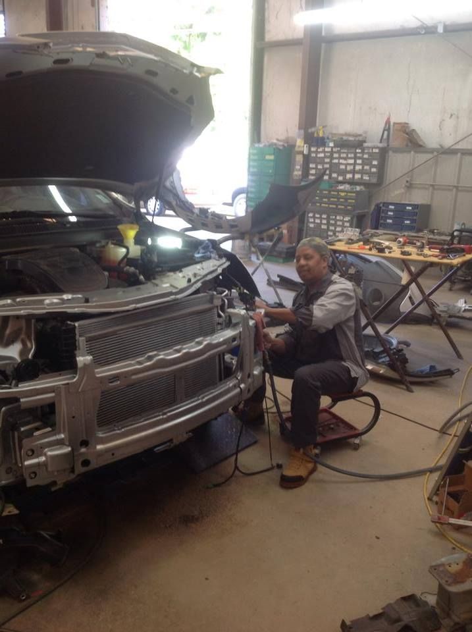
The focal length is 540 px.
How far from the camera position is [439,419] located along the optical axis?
3443mm

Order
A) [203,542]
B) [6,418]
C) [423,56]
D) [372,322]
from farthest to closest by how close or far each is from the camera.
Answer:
[423,56] → [372,322] → [203,542] → [6,418]

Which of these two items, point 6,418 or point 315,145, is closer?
point 6,418

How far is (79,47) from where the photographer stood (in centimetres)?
212

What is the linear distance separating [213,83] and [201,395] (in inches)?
457

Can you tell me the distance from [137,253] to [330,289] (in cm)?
103

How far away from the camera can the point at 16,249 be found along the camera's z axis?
247cm

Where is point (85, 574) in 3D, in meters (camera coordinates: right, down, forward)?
(-0.59, 1.01, 2.11)

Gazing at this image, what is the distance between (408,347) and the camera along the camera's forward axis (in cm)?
470

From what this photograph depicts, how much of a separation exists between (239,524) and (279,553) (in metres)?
0.24

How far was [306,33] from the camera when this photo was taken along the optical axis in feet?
26.4

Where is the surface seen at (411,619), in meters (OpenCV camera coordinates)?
(0.58, 1.00, 1.79)

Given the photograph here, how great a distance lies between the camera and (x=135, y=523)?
240 centimetres

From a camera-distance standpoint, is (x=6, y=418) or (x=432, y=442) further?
(x=432, y=442)

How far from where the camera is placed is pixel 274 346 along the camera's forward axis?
9.85ft

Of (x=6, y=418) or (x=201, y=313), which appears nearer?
(x=6, y=418)

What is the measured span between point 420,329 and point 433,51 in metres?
4.38

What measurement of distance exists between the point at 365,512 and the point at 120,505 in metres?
1.14

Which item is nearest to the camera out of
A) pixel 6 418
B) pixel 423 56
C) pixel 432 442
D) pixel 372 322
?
pixel 6 418

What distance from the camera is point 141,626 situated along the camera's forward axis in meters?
1.88

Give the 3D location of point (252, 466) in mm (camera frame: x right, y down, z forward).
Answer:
(87, 795, 2859)

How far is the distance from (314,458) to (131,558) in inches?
41.4

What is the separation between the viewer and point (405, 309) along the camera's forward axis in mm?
5305
